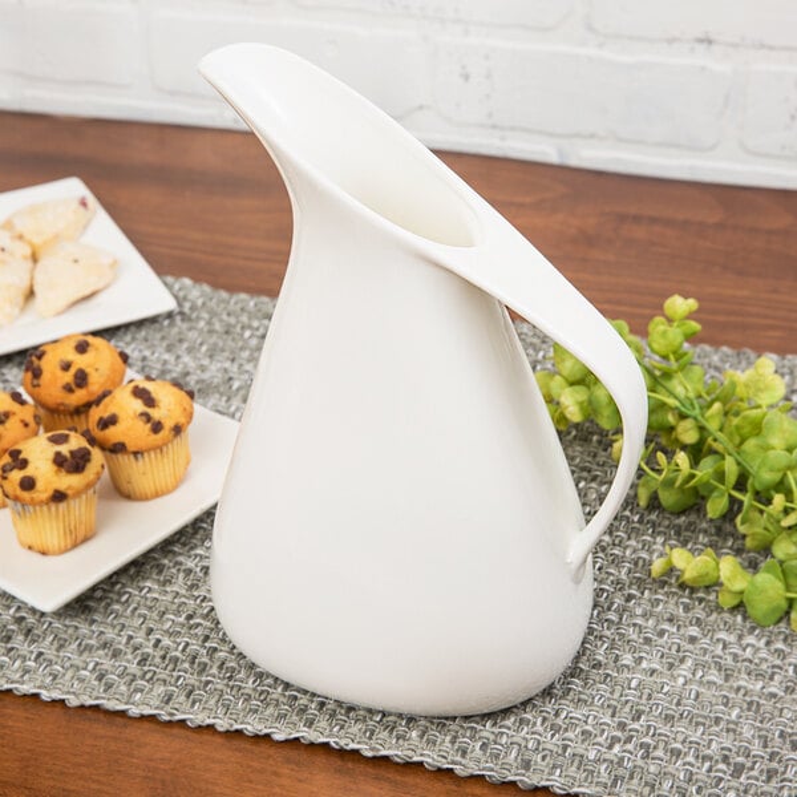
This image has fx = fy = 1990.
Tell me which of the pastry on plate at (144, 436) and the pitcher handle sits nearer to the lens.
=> the pitcher handle
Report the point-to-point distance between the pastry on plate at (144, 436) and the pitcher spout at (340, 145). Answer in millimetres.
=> 169 mm
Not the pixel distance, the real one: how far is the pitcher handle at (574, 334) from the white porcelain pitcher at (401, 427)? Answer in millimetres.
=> 70 mm
